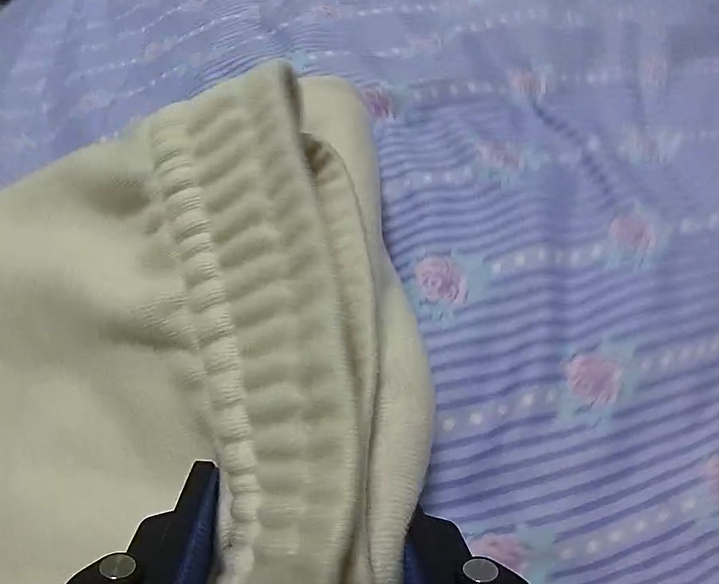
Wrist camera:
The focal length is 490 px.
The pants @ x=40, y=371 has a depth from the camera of 13 centimetres.
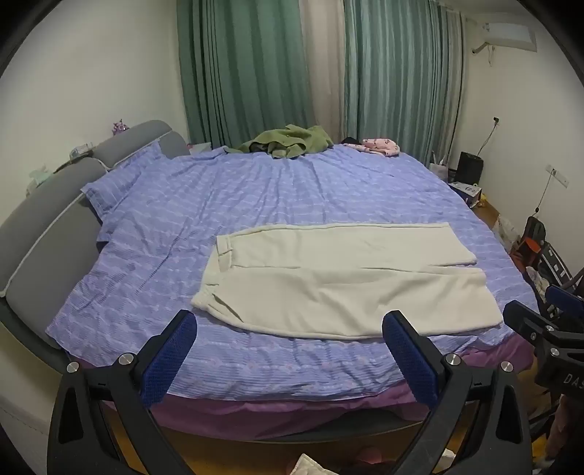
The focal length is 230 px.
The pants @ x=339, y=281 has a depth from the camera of 60 centimetres.
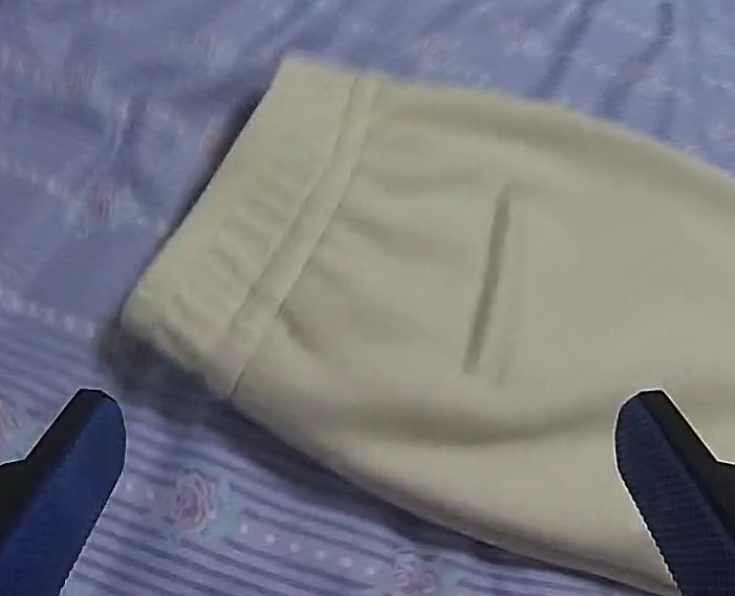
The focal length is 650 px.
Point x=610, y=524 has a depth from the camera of 23 centimetres.
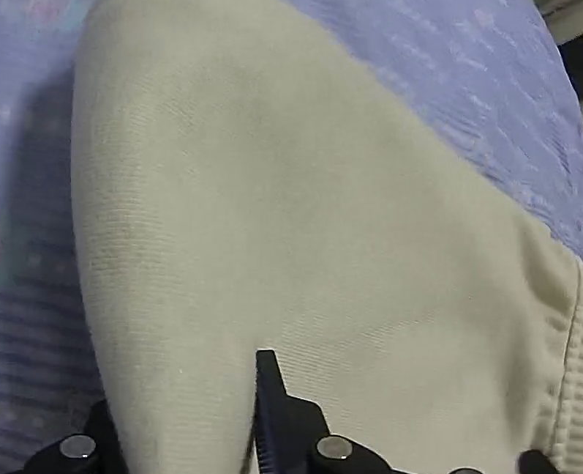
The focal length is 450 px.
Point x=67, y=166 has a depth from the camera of 14 centimetres.
